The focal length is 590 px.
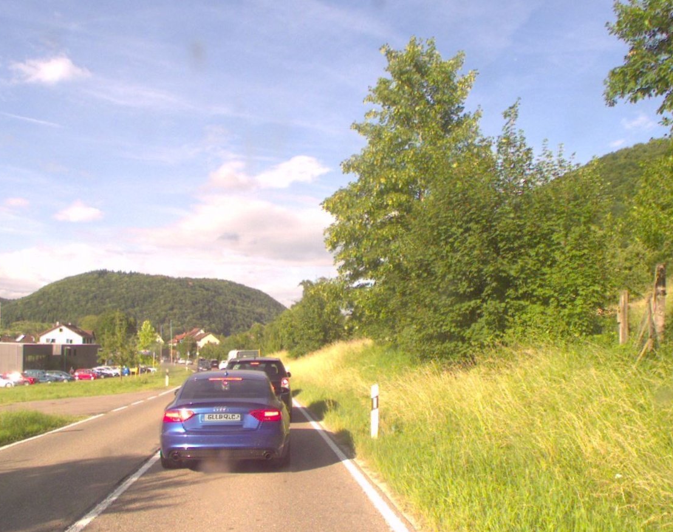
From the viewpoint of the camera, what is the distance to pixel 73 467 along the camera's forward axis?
763 cm

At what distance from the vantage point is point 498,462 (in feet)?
23.3

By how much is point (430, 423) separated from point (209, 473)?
497 cm

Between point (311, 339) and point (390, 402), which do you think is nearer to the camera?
point (390, 402)

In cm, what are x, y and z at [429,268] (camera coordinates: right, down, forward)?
(282, 17, 1935)

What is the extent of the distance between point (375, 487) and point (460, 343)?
12.4 metres

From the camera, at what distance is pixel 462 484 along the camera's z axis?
6.08 meters

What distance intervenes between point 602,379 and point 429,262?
9.73 meters

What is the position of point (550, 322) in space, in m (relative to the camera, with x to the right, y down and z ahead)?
(5.66, 1.61, 16.80)

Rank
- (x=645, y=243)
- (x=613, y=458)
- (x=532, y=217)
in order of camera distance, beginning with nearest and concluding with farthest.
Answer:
(x=613, y=458)
(x=645, y=243)
(x=532, y=217)

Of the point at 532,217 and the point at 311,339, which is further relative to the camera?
the point at 311,339

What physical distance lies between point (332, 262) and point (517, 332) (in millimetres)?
11406

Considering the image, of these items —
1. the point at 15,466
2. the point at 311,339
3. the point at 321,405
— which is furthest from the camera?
the point at 311,339

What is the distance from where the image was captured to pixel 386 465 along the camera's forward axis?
761 centimetres

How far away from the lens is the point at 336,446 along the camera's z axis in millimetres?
10055

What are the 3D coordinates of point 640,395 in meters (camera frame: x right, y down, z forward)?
(3.84, 1.68, 7.93)

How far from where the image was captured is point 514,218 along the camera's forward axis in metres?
18.6

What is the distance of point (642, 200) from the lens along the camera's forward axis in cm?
952

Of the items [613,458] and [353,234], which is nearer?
[613,458]

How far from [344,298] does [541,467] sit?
21.5 metres

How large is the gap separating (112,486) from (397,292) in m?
19.2

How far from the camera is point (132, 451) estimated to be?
9180mm

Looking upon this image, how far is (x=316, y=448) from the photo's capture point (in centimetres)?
972
